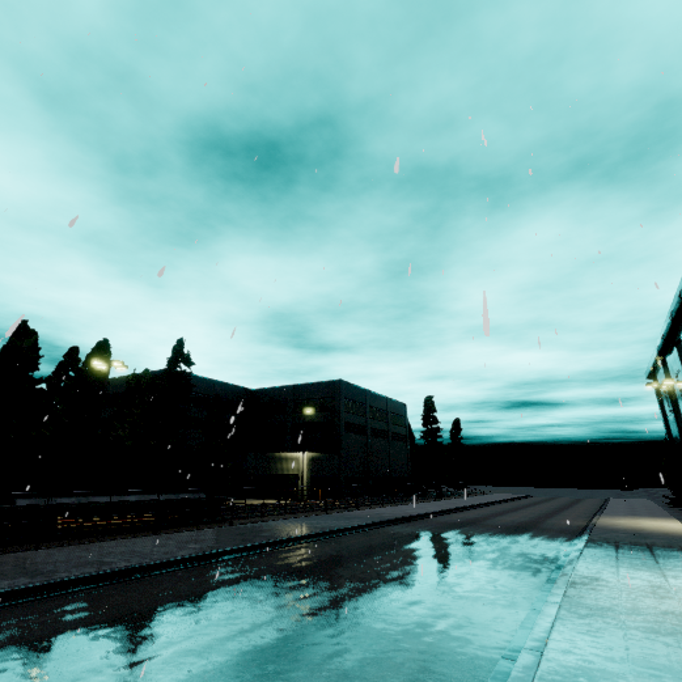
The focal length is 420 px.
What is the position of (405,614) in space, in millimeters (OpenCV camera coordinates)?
(1493, 6670, 10777)

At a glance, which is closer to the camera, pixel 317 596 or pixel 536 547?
pixel 317 596

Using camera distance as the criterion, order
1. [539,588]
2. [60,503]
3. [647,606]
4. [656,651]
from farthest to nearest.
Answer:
[60,503]
[539,588]
[647,606]
[656,651]

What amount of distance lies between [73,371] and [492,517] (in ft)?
168

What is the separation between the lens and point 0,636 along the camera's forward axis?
8.31 meters

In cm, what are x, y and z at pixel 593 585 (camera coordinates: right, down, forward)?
(728, 712, 1322)

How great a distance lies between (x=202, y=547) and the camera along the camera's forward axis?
17.2 meters

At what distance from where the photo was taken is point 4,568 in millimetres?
12626

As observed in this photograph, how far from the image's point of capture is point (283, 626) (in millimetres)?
9610

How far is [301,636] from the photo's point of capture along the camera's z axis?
905cm

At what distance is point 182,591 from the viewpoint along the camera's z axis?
12019 millimetres

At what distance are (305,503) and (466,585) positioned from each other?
94.8 ft

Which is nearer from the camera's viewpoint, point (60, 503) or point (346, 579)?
point (346, 579)

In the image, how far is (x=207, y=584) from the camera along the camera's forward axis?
42.0 ft

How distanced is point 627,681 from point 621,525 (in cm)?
2811

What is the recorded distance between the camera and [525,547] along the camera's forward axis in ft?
70.7

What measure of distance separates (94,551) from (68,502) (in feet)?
12.7

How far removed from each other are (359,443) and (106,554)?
156 ft

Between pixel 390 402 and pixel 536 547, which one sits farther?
pixel 390 402

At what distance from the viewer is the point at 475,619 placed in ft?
34.8

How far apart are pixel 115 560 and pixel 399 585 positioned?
952 cm

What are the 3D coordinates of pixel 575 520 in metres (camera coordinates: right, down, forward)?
(18.68, 14.42, 36.16)

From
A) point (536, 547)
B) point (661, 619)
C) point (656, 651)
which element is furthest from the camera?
point (536, 547)
